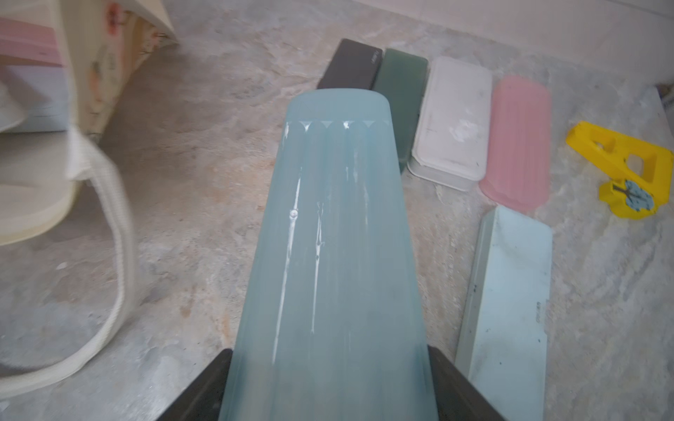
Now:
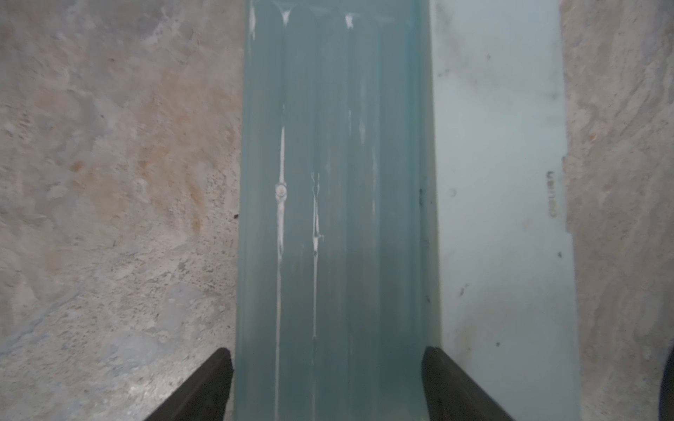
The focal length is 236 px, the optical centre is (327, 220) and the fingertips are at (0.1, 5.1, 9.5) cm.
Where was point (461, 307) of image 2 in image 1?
[485, 337]
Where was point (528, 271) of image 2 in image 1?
[521, 340]
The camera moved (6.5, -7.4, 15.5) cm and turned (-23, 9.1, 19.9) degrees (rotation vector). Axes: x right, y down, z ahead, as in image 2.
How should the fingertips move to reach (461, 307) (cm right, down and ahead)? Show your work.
In image 1: (485, 337)
Lens distortion: small, but non-square pixels can throw off triangulation
Depth ≈ 10.0 cm
Right of the camera ≈ 5.7 cm
Down from the camera ≈ 3.4 cm
From the fingertips = (right, down, depth) - fingertips = (5.7, 3.4, 10.0) - (0.1, 5.1, 9.5) = (5.6, -1.7, 0.5) cm
Between the fingers? no
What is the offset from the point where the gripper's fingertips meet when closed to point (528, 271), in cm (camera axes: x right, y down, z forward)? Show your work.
In image 1: (521, 340)
Lens distortion: small, but non-square pixels can throw off triangulation
Depth ≈ 10.4 cm
Right of the camera ≈ 8.9 cm
Down from the camera ≈ 2.1 cm
From the fingertips = (right, down, depth) - fingertips = (8.9, 2.1, 10.4) - (0.1, 5.1, 9.5) = (8.8, -3.0, 0.9) cm
Between the fingers? no
